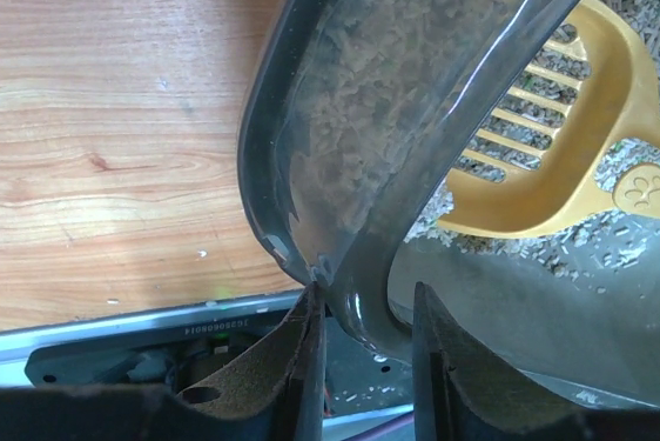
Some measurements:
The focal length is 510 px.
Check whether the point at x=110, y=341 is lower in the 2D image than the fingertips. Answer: Yes.
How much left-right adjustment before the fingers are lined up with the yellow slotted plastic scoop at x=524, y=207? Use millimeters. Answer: With respect to the gripper tips, the lateral displacement of the yellow slotted plastic scoop at x=524, y=207 is 63 mm to the right.
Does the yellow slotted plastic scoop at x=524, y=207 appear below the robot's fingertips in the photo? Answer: No.
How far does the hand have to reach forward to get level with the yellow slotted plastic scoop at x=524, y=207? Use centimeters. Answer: Projected onto the approach axis, the distance from the fingertips to the yellow slotted plastic scoop at x=524, y=207 comes to 6 cm.
